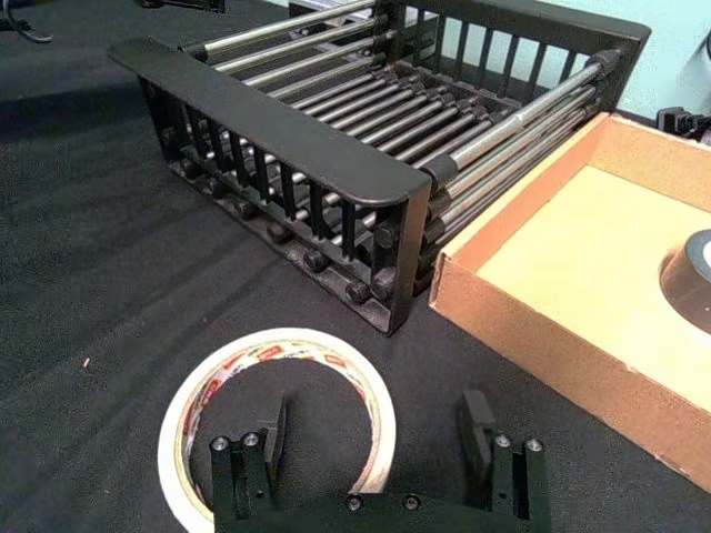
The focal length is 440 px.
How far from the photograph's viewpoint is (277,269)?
246 mm

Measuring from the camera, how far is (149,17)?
1.865 feet

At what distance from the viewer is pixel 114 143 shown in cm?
34.0

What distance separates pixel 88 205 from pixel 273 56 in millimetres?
167

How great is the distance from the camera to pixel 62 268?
0.796 ft

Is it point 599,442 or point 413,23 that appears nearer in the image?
point 599,442

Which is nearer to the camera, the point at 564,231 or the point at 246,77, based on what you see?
the point at 564,231

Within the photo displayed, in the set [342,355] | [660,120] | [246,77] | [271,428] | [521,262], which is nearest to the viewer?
[271,428]

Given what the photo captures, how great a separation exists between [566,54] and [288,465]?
1.398 feet

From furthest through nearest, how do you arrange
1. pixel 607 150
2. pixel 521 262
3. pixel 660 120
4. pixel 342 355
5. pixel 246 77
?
pixel 246 77 → pixel 660 120 → pixel 607 150 → pixel 521 262 → pixel 342 355

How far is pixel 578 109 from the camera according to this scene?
11.32 inches

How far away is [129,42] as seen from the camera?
0.254 meters

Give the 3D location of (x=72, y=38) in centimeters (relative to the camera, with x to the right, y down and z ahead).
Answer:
(-33.3, -27.4, 50.6)

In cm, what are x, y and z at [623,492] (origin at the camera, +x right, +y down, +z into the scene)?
(10.1, 8.4, 16.5)

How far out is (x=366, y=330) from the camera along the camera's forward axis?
0.713ft

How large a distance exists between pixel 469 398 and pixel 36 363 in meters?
0.195

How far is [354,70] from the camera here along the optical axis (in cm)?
39.7

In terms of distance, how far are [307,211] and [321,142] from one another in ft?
0.281

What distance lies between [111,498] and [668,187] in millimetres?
361

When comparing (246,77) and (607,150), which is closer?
(607,150)

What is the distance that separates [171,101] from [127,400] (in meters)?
0.192

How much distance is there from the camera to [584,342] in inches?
6.61

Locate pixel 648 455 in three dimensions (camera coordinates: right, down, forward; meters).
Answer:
(0.117, 0.074, 0.175)
